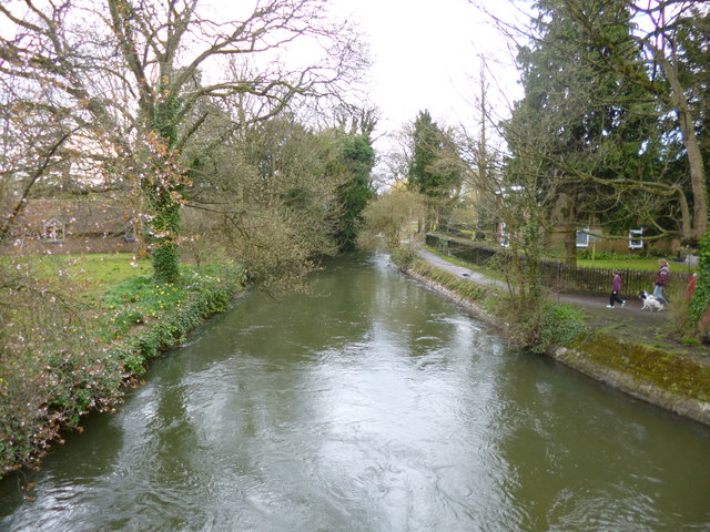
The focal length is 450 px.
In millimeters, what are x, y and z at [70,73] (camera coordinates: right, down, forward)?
(-3929, -2657, 6273)

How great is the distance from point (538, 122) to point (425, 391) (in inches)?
411

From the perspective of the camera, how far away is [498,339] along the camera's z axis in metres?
15.5

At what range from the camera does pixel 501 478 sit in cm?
764

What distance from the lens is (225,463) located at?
7789mm

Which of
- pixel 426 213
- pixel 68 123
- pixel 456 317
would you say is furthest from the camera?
pixel 426 213

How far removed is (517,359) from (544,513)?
7160mm

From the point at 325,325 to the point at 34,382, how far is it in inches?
434

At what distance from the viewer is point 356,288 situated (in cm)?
2494

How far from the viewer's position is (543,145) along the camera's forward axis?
1491cm

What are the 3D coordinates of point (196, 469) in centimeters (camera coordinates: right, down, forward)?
(-264, 340, 760)

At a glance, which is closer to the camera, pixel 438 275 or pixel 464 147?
pixel 464 147

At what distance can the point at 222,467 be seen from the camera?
7.68 m

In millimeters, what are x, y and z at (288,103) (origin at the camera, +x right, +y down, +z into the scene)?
(-2308, -5684, 15891)

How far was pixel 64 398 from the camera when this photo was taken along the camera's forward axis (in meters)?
7.92

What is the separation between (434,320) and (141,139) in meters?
12.8

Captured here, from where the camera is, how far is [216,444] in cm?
837

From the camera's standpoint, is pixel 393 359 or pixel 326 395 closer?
pixel 326 395

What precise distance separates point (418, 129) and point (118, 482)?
33300 mm

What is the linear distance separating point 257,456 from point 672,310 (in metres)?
11.2

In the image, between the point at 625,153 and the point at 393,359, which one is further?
the point at 625,153

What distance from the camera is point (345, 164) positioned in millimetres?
36031

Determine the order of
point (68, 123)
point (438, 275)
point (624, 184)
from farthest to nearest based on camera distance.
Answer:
point (438, 275) → point (624, 184) → point (68, 123)
